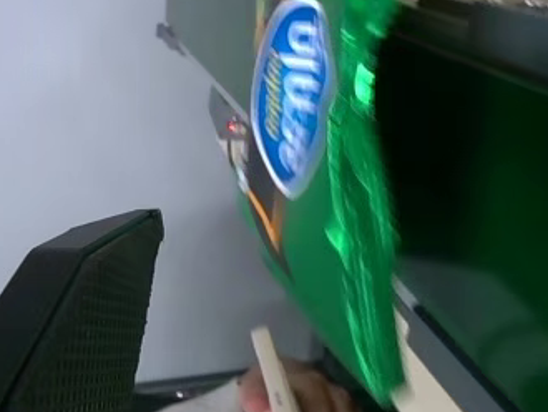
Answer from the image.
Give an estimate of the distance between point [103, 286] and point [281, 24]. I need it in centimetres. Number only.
10.6

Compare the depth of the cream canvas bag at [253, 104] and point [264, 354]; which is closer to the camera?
no cream canvas bag visible

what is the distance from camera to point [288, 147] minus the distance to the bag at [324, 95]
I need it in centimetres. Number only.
2.9

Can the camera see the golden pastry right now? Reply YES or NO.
NO

